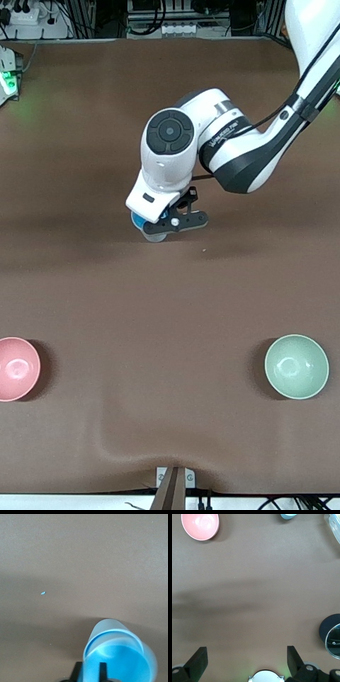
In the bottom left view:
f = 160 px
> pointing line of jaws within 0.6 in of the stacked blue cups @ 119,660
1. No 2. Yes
1
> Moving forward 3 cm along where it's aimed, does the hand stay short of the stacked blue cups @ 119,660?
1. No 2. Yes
2
